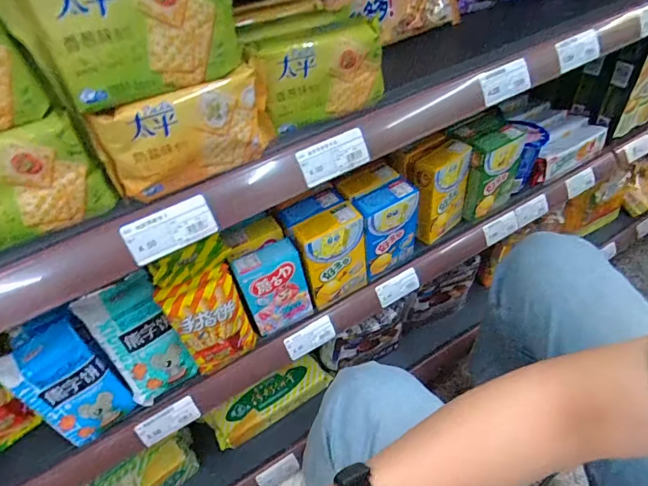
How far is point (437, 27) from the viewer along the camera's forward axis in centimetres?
60.6

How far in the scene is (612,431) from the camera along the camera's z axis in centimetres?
27.3

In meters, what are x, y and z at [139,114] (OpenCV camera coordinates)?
(-0.143, -0.099, 0.332)

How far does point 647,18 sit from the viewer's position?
1.941ft

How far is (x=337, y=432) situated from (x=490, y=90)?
0.432m

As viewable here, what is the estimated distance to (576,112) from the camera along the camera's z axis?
0.867 m

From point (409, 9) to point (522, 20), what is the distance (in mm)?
235

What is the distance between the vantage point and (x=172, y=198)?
0.396m

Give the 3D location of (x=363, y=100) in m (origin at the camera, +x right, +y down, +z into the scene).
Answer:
(0.042, -0.151, 0.451)

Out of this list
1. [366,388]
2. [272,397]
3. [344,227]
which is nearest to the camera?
[366,388]

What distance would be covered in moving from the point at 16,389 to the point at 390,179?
21.03 inches

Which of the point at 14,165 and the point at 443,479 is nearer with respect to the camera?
the point at 443,479

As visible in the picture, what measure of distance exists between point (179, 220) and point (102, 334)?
22.6cm

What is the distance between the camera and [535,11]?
663 mm

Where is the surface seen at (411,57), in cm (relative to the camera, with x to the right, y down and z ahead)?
(13.4, -28.5, 65.0)

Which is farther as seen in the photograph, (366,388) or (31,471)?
(31,471)

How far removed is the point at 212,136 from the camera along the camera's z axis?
14.77 inches

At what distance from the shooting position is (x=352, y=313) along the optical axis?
683mm

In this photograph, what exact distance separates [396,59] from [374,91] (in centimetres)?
23.2

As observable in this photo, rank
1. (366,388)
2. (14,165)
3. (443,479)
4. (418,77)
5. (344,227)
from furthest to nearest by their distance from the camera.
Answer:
(418,77) → (344,227) → (366,388) → (14,165) → (443,479)

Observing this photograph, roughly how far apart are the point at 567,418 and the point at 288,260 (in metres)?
0.366

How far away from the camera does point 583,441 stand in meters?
0.277

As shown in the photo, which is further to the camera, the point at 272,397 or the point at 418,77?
the point at 272,397
